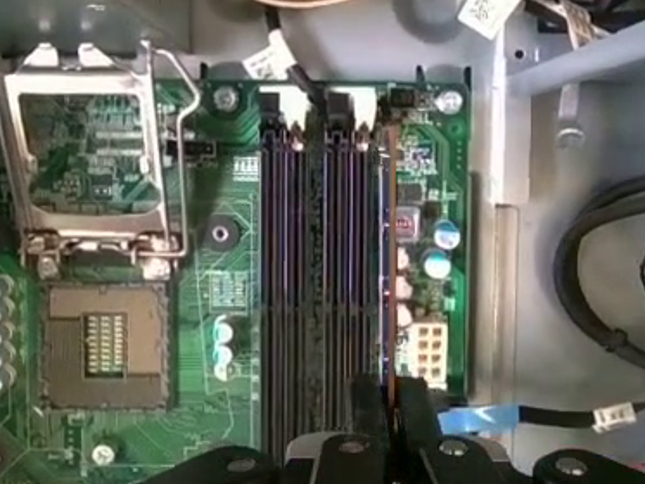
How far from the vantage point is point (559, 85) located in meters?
0.18

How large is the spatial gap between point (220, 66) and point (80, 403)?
11.9cm

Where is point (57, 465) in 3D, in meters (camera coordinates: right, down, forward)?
(-0.087, 0.073, 0.232)

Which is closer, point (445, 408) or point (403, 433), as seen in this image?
point (403, 433)

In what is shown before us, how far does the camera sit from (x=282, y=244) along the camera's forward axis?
0.22 meters

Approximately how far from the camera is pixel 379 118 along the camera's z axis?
0.21m

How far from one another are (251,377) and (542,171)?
121 mm

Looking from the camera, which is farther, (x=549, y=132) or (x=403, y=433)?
(x=549, y=132)

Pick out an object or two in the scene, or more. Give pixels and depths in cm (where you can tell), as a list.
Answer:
- ram (388,284)
- processor socket (101,343): 22.6 cm

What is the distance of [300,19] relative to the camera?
8.74 inches

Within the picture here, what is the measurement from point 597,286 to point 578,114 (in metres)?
0.06

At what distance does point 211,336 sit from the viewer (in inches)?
8.94

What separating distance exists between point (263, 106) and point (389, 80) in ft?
0.15

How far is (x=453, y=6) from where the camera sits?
0.22m

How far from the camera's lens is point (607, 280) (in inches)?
9.45

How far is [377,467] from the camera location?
0.11 m

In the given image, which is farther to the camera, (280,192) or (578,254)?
(578,254)

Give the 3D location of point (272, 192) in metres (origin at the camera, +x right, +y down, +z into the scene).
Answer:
(-0.016, -0.016, 0.217)
